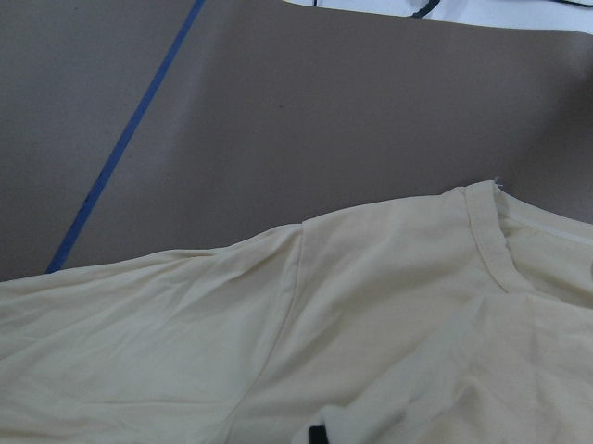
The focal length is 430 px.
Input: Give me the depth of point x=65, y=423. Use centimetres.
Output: about 26.6 cm
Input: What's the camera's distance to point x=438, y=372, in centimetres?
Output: about 25.2 cm
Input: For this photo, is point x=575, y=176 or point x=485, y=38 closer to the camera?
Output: point x=575, y=176
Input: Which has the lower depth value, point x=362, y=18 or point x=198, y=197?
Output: point x=198, y=197
